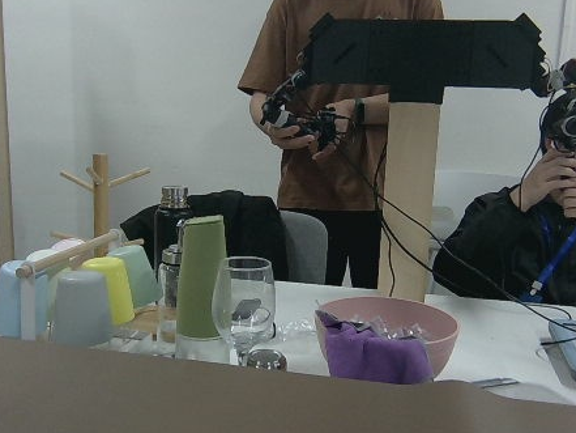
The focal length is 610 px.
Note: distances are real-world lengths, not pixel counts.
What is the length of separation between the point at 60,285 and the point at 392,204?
0.657m

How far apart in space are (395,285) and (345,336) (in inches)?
18.70

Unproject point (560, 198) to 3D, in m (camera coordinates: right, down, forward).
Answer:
(0.558, -0.037, 1.243)

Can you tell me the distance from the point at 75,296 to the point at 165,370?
0.187 meters

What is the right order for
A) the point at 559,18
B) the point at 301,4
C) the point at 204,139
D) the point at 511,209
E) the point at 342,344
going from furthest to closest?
the point at 204,139 → the point at 559,18 → the point at 301,4 → the point at 511,209 → the point at 342,344

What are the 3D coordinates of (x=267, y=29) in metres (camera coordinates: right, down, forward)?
(-0.056, -0.497, 1.629)

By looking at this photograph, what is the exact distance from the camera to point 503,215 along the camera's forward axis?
1335 mm

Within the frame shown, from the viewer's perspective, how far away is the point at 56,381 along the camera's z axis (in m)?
0.589

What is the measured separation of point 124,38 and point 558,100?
192.5 cm

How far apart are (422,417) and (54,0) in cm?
256.8

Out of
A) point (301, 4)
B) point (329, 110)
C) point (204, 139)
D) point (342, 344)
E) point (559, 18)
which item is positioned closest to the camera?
point (342, 344)

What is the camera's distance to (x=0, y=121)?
195.8cm

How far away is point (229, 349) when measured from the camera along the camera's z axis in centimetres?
77.9

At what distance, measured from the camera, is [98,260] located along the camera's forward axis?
828 mm

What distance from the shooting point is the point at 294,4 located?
5.232ft

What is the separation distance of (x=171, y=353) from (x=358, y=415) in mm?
400

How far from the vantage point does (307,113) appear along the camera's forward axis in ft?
5.304

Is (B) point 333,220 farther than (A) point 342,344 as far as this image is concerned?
Yes

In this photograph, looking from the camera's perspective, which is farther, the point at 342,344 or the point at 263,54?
the point at 263,54

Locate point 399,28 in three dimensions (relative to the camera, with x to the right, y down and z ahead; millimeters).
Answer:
(204, -346, 1126)

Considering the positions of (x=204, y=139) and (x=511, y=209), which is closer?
(x=511, y=209)

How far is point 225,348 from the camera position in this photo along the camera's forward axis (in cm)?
77.1

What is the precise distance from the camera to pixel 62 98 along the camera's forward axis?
8.711ft
